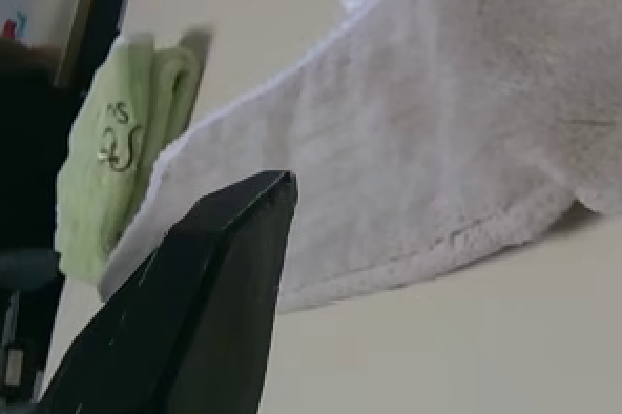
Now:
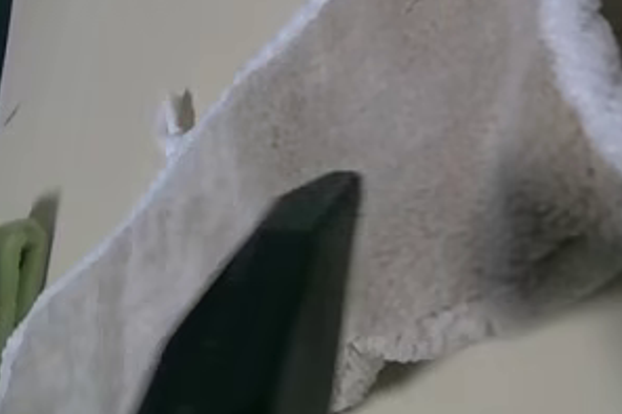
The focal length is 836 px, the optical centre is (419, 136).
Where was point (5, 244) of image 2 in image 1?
[163, 68]
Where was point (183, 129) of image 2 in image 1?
out of view
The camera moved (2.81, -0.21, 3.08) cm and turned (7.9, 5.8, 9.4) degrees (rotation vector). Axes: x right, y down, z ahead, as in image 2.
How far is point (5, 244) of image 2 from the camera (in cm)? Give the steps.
In image 1: (163, 68)
Lens distortion: small
With the camera's turn undone = (163, 68) rotated by (-7.9, -5.8, -9.4) degrees = (68, 234)
Disparity in x = 68 − 5 = 63 px
Pixels from centre = 68 − 419 = -351 px
Depth = (focal length × move right − pixels from centre × move ahead) ÷ disparity = (836 × 2.81 − (-351) × 3.08) ÷ 63 = (2349.16 − (-1081.08)) ÷ 63 = 3430.24 ÷ 63 = 54.4 cm
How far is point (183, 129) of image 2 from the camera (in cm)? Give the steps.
In image 1: out of view, so can't triangulate
Depth ≈ 33.6 cm
